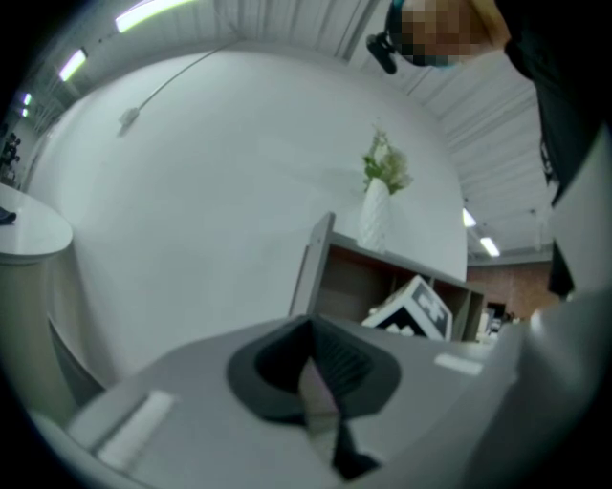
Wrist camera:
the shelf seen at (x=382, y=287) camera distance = 41.2 cm
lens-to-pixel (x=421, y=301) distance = 10.3 cm
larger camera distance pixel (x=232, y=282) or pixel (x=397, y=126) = Pixel (x=397, y=126)
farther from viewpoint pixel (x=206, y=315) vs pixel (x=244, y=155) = Pixel (x=244, y=155)
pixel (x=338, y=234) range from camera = 37.0 cm
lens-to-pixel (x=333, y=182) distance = 42.1 cm
